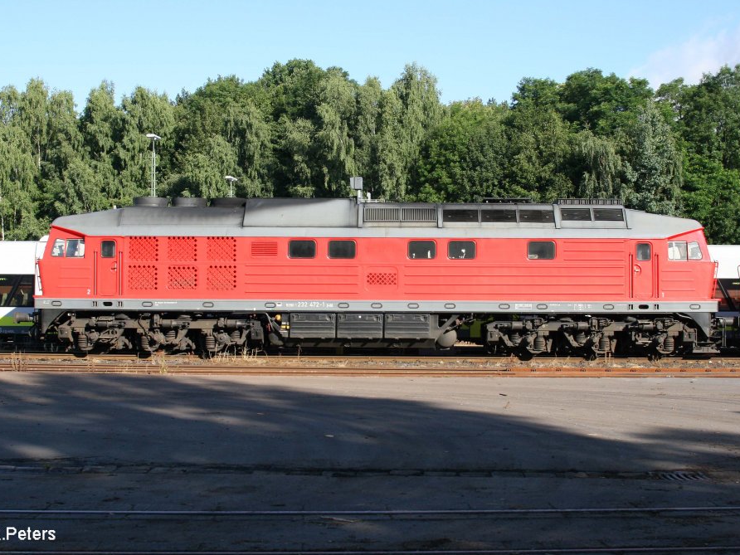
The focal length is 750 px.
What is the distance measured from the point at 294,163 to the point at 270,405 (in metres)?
43.8

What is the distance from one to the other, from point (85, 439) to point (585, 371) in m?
14.0

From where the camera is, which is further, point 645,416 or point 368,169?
point 368,169

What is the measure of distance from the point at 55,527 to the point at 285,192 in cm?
5182

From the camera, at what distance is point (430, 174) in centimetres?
5611

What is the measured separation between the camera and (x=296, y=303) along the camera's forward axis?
22.5 metres

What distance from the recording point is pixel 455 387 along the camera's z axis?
18.8 meters

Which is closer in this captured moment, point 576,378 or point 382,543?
point 382,543

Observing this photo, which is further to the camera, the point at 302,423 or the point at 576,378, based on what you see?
the point at 576,378

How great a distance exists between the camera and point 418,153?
57578 millimetres

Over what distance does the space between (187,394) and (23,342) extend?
568 inches

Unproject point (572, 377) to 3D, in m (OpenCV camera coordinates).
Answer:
(5.60, 2.76, 20.77)

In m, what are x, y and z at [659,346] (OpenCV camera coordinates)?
(8.81, 2.09, 22.75)

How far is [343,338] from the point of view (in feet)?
76.3

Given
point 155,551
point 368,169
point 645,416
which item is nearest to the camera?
point 155,551

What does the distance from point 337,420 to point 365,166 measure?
41.2 m

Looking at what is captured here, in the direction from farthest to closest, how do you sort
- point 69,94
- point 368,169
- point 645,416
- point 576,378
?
1. point 69,94
2. point 368,169
3. point 576,378
4. point 645,416

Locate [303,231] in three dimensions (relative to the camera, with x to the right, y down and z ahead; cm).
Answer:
(-200, -139, 2252)

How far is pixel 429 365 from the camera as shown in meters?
22.8

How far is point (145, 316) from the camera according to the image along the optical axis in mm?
23142

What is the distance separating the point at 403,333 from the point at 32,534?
15.2m

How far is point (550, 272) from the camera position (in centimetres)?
2233

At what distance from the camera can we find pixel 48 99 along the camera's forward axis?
66102 millimetres
